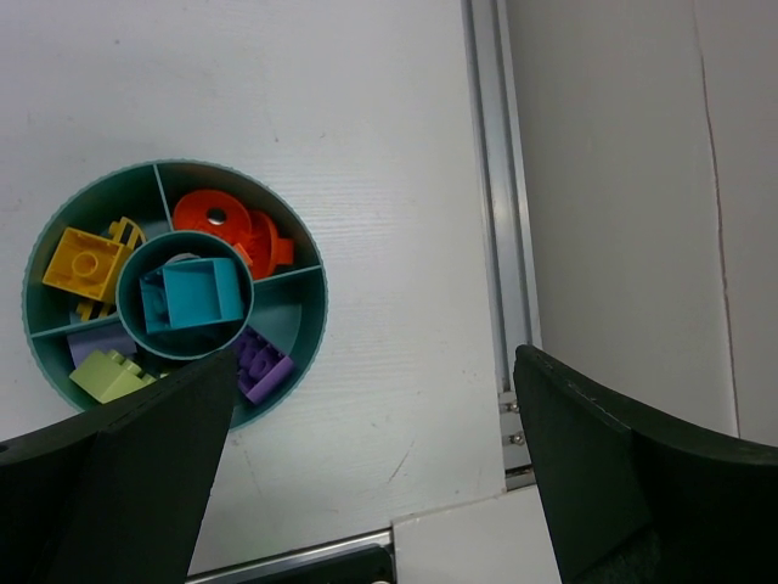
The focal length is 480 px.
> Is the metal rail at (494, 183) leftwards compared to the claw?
nope
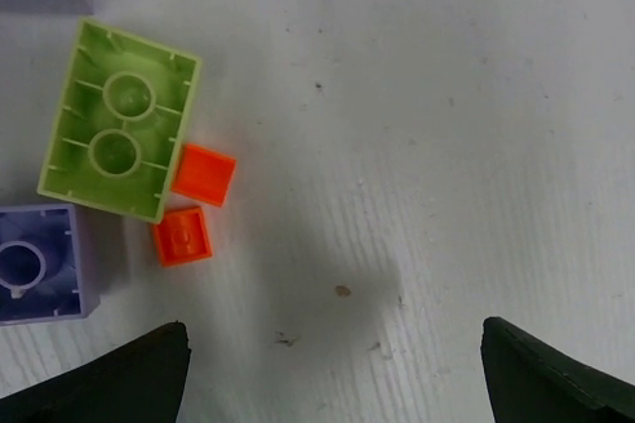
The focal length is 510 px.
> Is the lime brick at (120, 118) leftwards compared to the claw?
yep
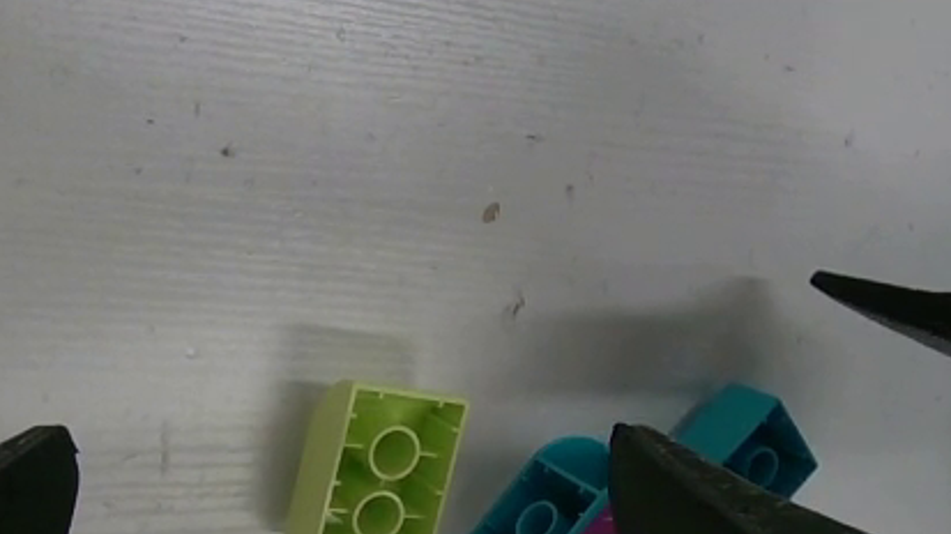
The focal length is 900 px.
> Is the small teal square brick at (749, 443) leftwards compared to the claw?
nope
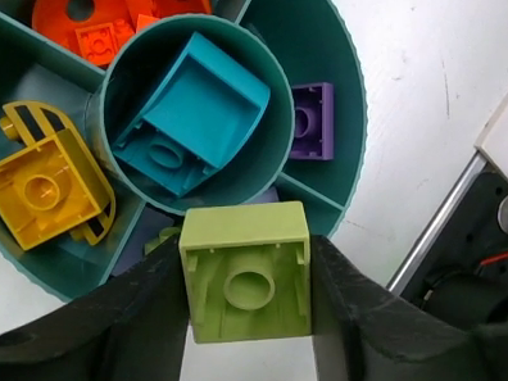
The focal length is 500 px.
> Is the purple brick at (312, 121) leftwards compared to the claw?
nope
